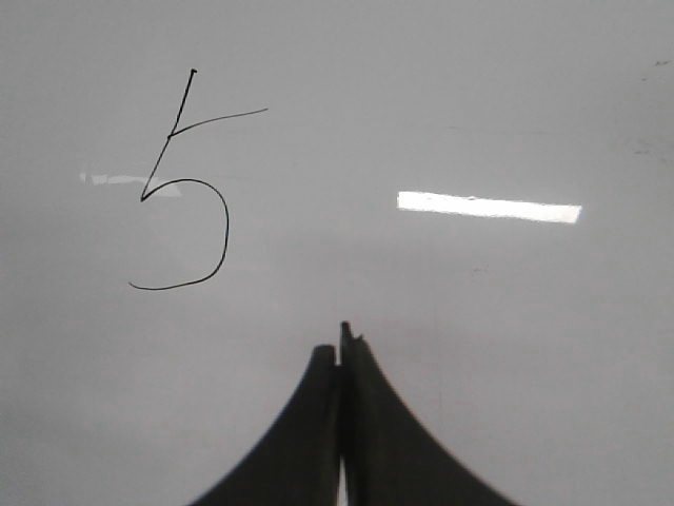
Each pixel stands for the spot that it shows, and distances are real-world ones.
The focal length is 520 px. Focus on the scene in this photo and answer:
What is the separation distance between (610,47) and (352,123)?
18.1cm

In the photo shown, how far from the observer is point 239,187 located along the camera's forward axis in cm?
40.3

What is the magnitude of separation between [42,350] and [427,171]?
347 millimetres

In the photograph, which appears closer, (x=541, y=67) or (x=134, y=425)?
(x=541, y=67)

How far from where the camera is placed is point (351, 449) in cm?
9.0

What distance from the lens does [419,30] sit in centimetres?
37.7

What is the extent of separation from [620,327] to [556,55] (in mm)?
189

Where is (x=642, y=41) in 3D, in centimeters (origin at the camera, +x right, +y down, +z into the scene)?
(20.7, -13.3, 34.9)

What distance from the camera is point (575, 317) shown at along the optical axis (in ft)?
1.16

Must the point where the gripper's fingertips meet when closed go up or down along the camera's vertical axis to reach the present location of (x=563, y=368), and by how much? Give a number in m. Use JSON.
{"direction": "down", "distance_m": 0.055}

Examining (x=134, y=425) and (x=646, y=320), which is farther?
(x=134, y=425)

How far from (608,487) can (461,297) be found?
0.513 feet

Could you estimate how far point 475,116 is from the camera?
369 mm

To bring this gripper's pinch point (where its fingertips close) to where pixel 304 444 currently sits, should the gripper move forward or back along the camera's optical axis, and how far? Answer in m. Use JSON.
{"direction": "back", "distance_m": 0.042}

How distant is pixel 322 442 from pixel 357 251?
0.31m

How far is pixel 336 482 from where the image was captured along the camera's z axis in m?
0.07

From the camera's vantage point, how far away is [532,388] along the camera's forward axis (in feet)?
1.18

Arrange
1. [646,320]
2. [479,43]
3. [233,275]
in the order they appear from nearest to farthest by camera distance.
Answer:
[646,320] < [479,43] < [233,275]

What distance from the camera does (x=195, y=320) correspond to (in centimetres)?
41.0

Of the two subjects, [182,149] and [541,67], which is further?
[182,149]

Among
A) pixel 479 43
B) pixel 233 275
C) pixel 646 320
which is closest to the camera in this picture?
pixel 646 320

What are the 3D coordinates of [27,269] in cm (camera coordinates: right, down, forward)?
(-25.7, 2.4, 43.9)

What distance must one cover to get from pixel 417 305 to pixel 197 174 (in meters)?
0.20

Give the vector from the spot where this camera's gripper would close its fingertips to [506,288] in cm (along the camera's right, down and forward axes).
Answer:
(11.8, 0.1, 24.8)

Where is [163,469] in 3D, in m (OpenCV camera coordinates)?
(-0.136, 0.183, 0.419)

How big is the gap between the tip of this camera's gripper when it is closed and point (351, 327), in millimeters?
271

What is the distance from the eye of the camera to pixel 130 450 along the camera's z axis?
42.4 cm
